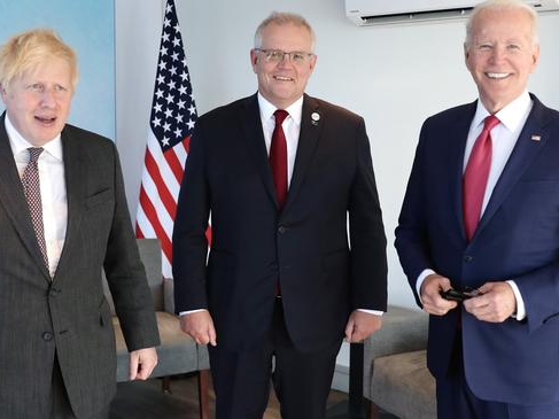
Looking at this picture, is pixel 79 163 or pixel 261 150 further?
pixel 261 150

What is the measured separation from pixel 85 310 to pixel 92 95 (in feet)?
10.3

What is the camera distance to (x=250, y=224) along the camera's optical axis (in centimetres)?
230

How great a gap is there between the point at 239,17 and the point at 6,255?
347 centimetres

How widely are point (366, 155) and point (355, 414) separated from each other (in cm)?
151

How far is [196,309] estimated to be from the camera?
236 cm

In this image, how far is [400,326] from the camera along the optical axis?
3505mm

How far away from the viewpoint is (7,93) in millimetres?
1793

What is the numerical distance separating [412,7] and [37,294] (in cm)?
272

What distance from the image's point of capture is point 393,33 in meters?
4.10

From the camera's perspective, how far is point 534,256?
1873 mm

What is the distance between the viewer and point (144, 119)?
518cm

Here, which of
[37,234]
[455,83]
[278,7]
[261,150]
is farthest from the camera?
[278,7]

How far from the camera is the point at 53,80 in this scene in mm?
1793

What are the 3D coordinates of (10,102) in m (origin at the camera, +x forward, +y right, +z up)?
(1.79, -0.67, 0.27)

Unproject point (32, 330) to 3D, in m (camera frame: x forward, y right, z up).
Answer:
(1.80, -0.62, -0.30)

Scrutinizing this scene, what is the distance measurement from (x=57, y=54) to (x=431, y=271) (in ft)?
3.77

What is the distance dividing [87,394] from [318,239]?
85cm

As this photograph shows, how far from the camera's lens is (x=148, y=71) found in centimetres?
517

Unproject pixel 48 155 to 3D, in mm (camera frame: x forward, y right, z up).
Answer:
(1889, -607, 142)

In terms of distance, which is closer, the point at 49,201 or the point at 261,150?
the point at 49,201

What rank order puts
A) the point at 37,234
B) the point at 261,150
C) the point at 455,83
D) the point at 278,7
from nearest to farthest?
the point at 37,234
the point at 261,150
the point at 455,83
the point at 278,7

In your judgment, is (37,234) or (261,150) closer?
(37,234)
